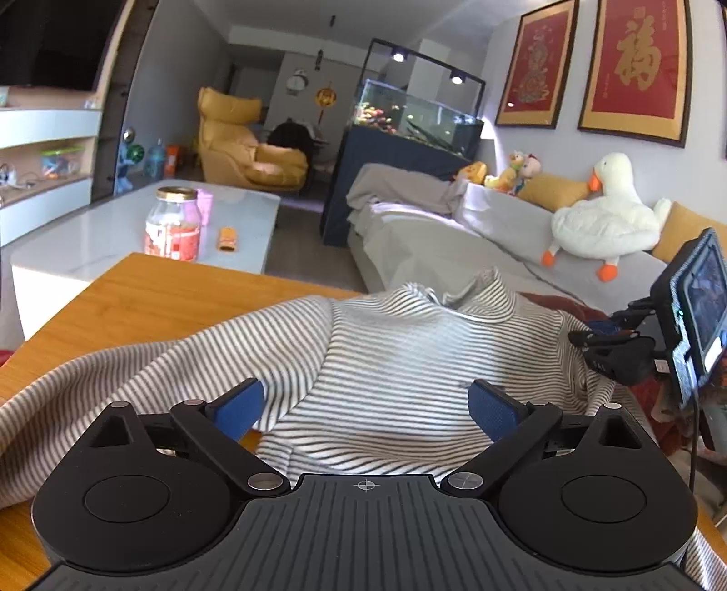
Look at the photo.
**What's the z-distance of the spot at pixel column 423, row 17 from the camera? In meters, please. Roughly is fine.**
around 2.8m

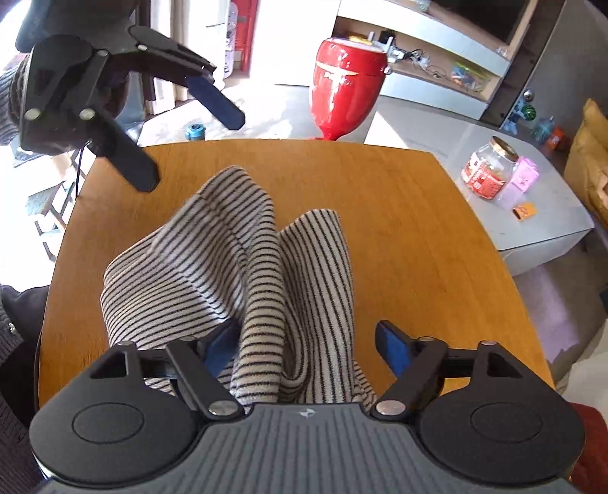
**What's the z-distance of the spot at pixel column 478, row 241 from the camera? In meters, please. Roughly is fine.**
around 0.3m

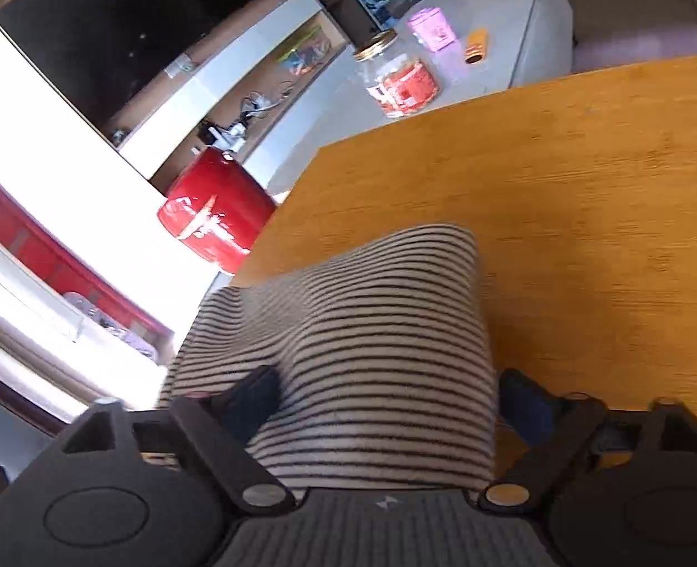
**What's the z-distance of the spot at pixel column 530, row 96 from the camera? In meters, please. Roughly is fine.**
around 0.3m

